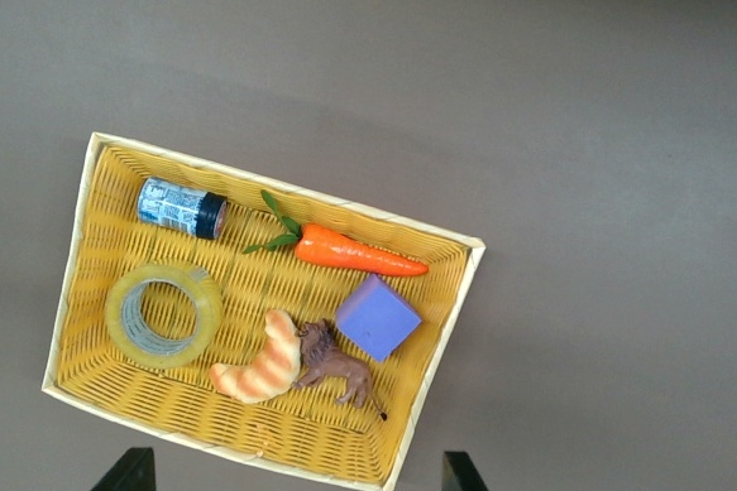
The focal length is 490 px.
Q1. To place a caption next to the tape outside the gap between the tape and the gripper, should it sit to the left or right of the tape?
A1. left

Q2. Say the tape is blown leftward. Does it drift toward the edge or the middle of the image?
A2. the edge

